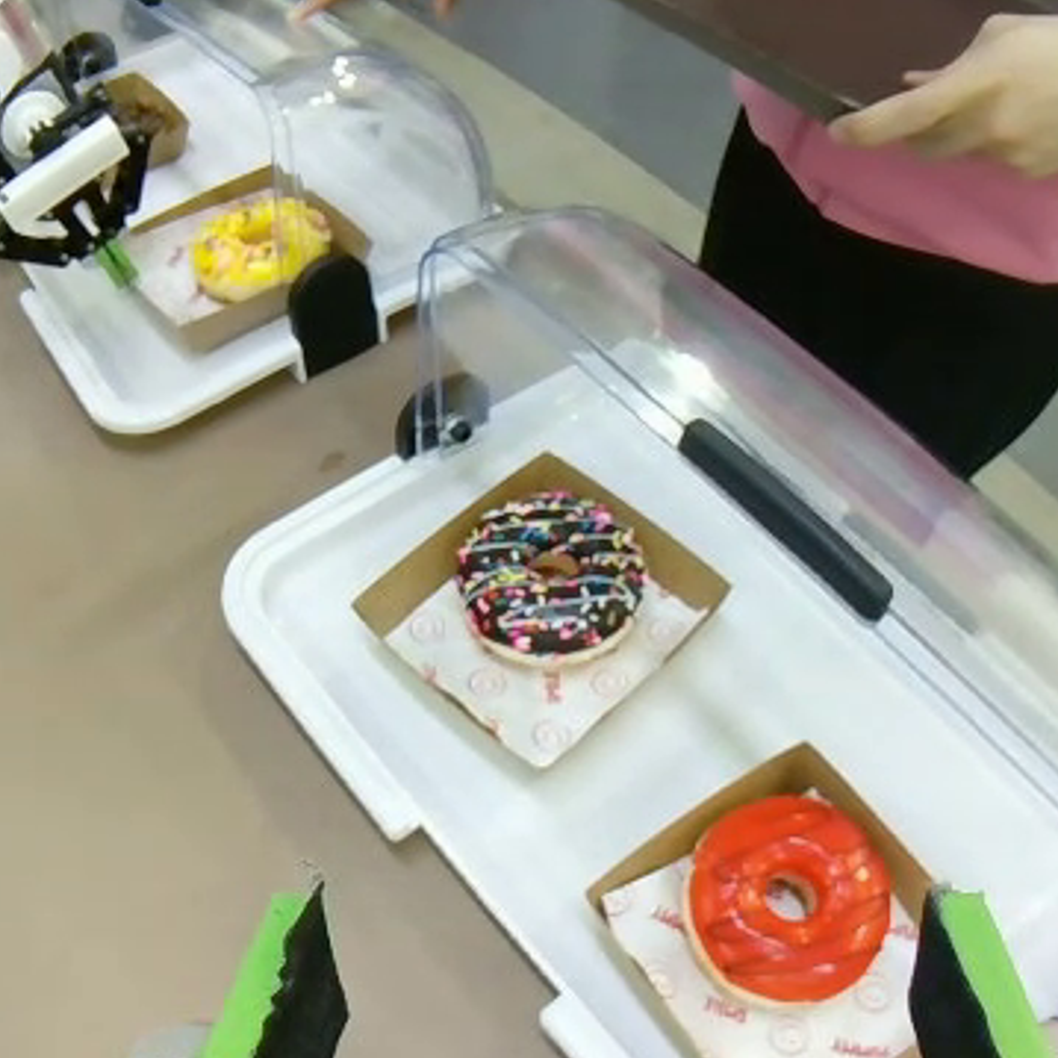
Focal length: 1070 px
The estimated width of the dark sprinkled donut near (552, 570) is 8.8 cm.
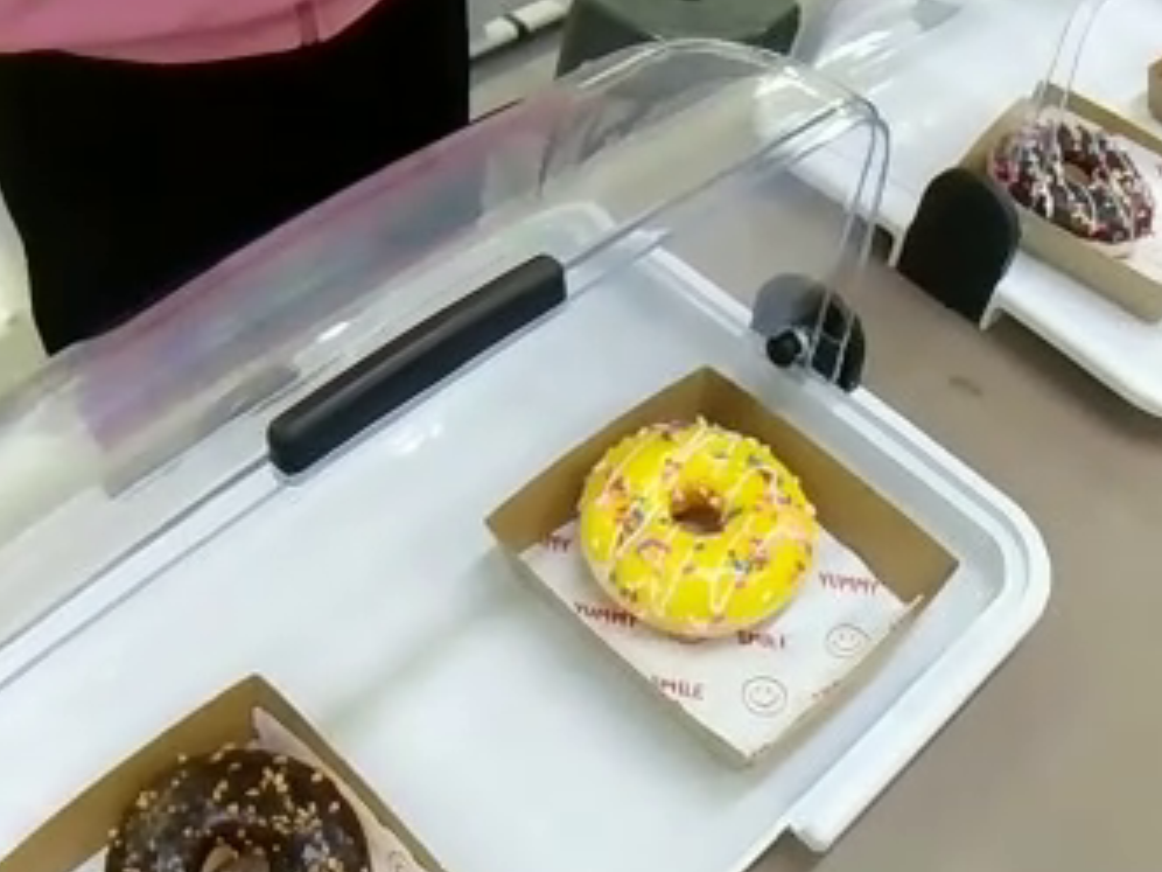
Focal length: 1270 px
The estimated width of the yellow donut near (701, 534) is 9.1 cm.
